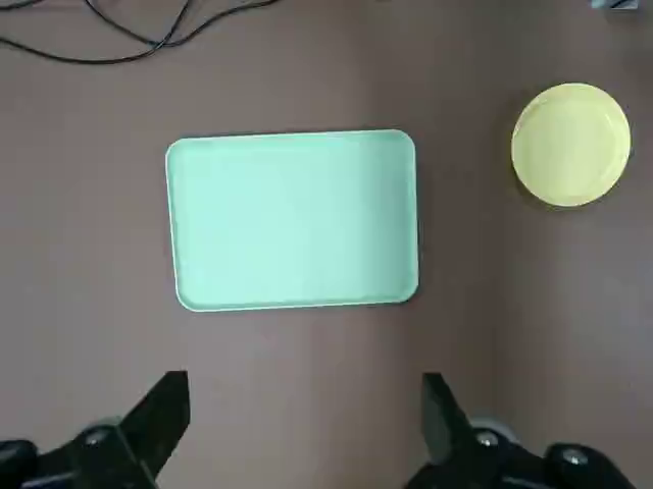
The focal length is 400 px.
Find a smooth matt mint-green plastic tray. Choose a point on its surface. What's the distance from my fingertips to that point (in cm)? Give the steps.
Where the fingertips would meet: at (307, 378), depth ≈ 15.6 cm
Smooth matt mint-green plastic tray: at (287, 219), depth ≈ 62.5 cm
Forward = object depth - fingertip depth = 62.5 - 15.6 = 46.9 cm
Right of the fingertips ≈ -5.6 cm
Down from the fingertips ≈ -9.9 cm
Straight-line distance = sqrt(forward^2 + right^2 + down^2) = sqrt(46.9^2 + (-5.6)^2 + (-9.9)^2) = 48.3 cm
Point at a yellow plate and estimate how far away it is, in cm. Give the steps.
Location: (572, 132)
Edges: (570, 84), (570, 206)
Apparent span = 206 - 84 = 122 px
Real span ≈ 18.6 cm
Distance from the camera = focal length * real span / apparent span = 400 * 18.6 / 122 = 61.0 cm
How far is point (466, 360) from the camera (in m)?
0.653
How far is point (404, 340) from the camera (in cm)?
64.8
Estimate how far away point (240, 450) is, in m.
0.662
